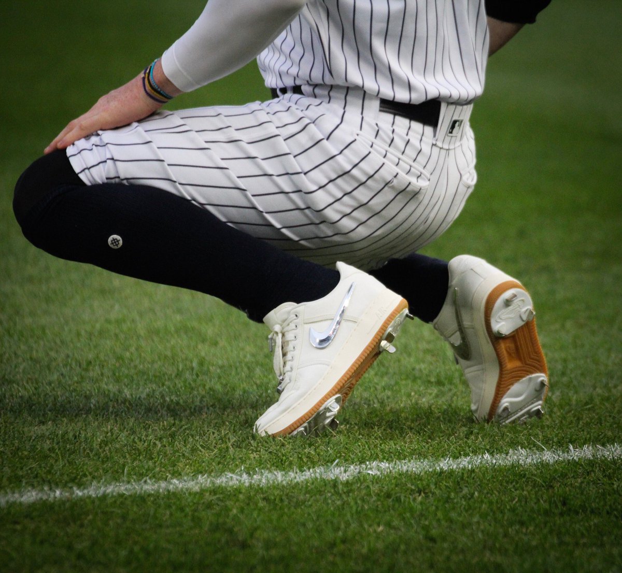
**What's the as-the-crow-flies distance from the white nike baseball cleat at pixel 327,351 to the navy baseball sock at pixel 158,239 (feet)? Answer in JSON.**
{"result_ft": 1.0}

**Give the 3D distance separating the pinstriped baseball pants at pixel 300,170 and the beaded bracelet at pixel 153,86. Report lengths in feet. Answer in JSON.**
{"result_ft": 0.8}

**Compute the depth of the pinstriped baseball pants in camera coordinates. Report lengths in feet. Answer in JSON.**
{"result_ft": 6.1}

